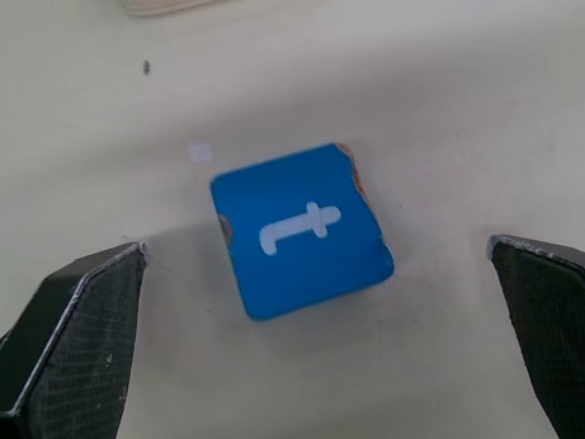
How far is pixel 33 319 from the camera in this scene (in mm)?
66

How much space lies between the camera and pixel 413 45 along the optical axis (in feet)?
0.414

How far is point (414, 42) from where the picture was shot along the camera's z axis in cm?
12.6

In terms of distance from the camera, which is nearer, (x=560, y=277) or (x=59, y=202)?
(x=560, y=277)

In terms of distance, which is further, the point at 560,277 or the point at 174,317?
the point at 174,317

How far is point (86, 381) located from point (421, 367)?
64 millimetres

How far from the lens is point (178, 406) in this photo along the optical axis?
0.317 ft

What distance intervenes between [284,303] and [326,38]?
68mm

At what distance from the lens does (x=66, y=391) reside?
2.51 inches

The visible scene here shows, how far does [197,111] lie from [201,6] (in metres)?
0.028

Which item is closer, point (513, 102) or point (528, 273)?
point (528, 273)

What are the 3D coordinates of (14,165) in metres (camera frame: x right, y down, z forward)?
(-0.063, -0.012, 0.111)

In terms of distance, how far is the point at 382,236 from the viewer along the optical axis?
11.0cm

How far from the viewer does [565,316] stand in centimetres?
7.7

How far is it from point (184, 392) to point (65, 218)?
4.6 cm

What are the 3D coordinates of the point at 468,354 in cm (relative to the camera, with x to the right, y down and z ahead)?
(3.6, 2.7, 10.2)

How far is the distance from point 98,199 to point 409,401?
0.078 metres

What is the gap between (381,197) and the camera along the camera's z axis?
0.371ft

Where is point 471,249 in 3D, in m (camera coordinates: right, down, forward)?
(0.039, 0.007, 0.111)

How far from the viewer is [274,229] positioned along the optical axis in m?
0.102
